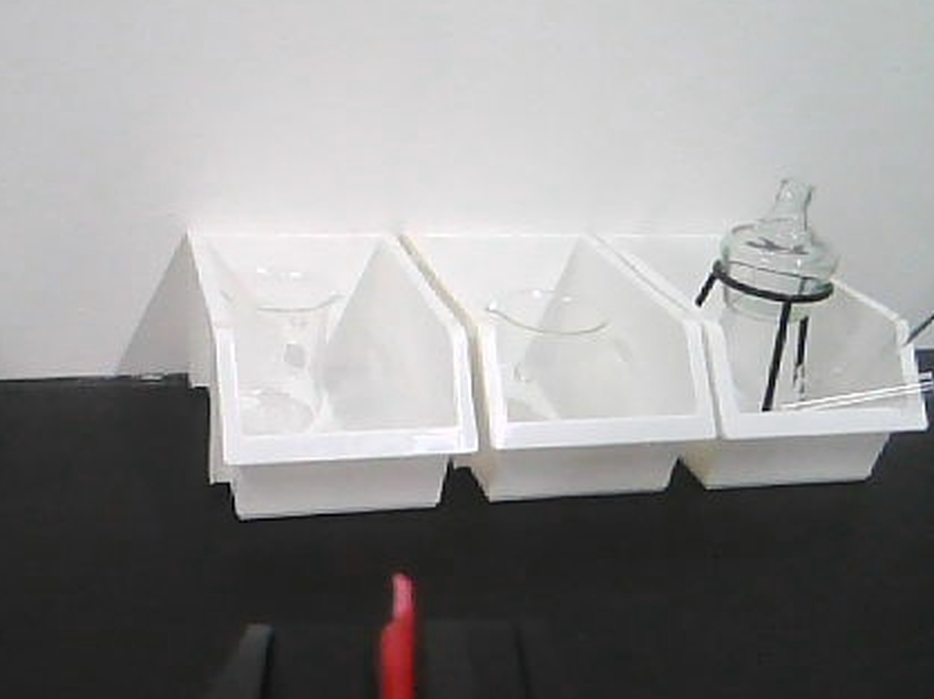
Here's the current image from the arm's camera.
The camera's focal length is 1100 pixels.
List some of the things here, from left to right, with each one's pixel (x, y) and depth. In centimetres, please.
clear glass beaker: [282, 316], 78.4 cm
white plastic bin: [387, 367], 76.8 cm
clear glass beaker: [559, 356], 84.0 cm
white plastic bin: [615, 414], 76.4 cm
white plastic bin: [754, 447], 73.6 cm

